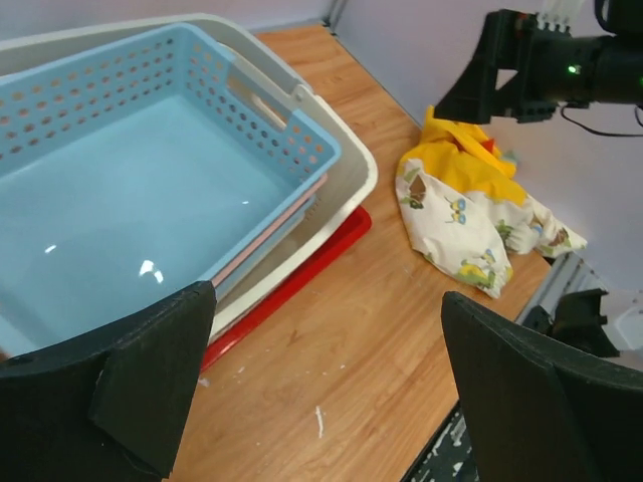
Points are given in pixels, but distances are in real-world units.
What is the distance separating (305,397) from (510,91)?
389 mm

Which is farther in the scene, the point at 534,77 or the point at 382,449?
the point at 382,449

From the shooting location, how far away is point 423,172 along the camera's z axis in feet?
2.123

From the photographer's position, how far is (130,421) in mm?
88

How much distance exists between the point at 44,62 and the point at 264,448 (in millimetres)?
413

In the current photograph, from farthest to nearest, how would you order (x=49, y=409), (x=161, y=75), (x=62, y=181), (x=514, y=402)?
(x=161, y=75), (x=62, y=181), (x=514, y=402), (x=49, y=409)

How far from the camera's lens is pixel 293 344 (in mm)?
479

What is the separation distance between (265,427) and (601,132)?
72.3cm

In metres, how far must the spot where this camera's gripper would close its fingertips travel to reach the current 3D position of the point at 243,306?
0.170

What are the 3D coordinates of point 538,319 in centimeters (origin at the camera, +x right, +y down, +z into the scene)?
(35.5, 12.7, 65.8)

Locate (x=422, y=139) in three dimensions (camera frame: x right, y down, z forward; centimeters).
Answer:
(18.2, -20.2, 75.0)

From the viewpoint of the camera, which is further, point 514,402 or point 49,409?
point 514,402

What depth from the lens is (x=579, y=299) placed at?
1.736 ft

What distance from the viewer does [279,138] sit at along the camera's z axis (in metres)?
0.404

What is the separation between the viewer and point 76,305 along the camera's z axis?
12.24 inches

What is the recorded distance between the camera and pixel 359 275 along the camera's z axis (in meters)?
0.567

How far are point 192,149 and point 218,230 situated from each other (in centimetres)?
10.1

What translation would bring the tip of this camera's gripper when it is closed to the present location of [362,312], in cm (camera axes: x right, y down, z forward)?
(4.8, 7.5, 38.9)

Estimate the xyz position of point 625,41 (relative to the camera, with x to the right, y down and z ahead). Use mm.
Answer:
(238, -162, 311)

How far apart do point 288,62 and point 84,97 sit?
0.485m

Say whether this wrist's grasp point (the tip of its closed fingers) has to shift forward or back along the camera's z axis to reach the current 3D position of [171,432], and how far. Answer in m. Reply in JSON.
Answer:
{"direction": "back", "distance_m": 0.038}

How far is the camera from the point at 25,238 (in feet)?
1.038

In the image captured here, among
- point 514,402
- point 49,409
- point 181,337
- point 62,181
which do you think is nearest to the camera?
point 49,409

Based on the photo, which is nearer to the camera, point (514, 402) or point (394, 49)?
point (514, 402)

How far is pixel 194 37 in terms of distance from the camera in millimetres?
385

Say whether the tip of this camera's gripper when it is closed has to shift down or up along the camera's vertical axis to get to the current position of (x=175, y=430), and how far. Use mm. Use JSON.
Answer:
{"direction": "down", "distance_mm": 36}

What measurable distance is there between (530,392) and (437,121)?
0.720 m
